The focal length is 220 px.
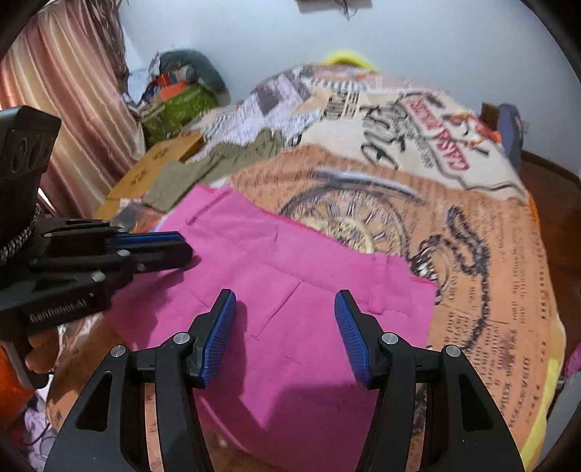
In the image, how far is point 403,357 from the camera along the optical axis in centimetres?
6.2

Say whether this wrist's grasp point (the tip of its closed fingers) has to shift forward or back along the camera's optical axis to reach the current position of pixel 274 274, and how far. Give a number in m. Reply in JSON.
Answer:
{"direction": "forward", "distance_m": 0.020}

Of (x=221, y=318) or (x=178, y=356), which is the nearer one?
(x=178, y=356)

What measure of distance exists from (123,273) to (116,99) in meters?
1.951

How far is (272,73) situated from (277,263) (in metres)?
1.561

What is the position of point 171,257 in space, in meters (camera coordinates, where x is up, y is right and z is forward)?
(-0.011, -0.074, 0.134)

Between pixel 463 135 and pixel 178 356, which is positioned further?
pixel 463 135

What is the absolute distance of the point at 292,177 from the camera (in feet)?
0.815

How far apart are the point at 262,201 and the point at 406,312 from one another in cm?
17.9

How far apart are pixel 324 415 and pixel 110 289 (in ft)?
0.408

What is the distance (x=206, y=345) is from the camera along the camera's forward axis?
7.3 cm

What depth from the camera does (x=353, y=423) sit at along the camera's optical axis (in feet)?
0.264

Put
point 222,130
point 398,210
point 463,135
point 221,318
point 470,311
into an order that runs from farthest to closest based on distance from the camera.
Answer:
point 222,130, point 463,135, point 398,210, point 470,311, point 221,318

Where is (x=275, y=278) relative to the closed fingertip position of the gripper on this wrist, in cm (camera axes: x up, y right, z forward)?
(1.2, -0.7, 1.8)

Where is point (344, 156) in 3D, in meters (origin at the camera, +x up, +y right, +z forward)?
(0.110, 0.078, 0.271)

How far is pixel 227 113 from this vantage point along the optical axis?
88.5 centimetres

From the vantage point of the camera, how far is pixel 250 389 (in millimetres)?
101

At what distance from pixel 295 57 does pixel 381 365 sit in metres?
1.561

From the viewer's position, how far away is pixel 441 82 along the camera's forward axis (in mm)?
811

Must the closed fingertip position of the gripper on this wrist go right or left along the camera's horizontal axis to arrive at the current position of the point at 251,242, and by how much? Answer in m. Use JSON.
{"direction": "left", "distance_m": 0.026}

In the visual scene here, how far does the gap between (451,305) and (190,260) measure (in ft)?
0.716

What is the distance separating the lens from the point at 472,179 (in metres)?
0.213

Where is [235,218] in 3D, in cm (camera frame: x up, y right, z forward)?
(1.9, -4.1, 18.9)

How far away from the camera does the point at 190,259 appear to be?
0.482 ft

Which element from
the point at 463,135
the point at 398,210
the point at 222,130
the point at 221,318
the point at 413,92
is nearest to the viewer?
the point at 221,318

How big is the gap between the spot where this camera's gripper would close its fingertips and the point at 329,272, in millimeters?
40

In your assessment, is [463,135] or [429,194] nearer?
[429,194]
